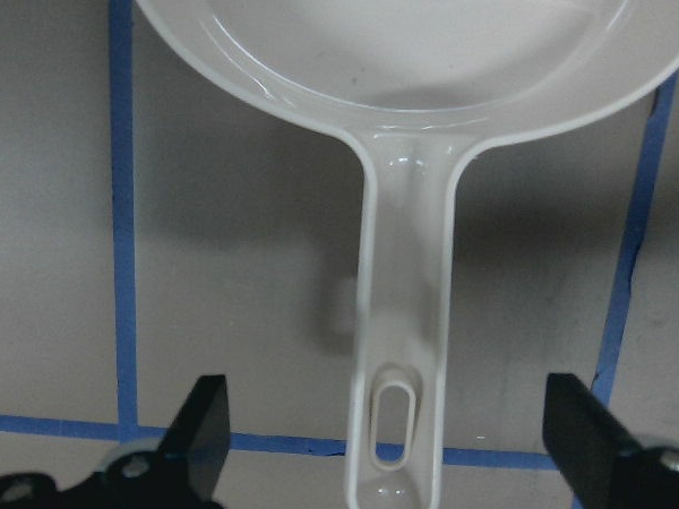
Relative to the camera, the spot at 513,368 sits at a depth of 26 cm.
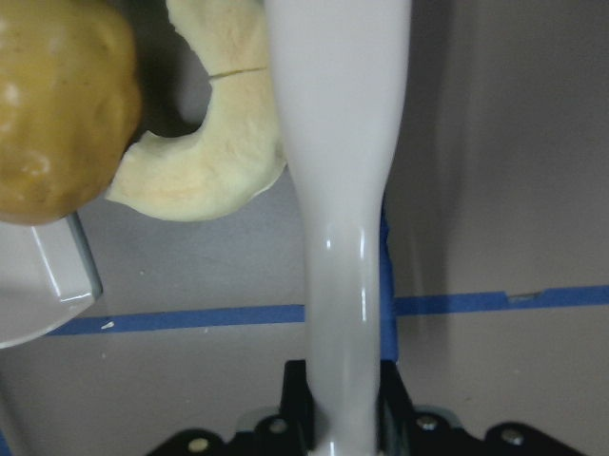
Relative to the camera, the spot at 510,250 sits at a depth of 19 cm.
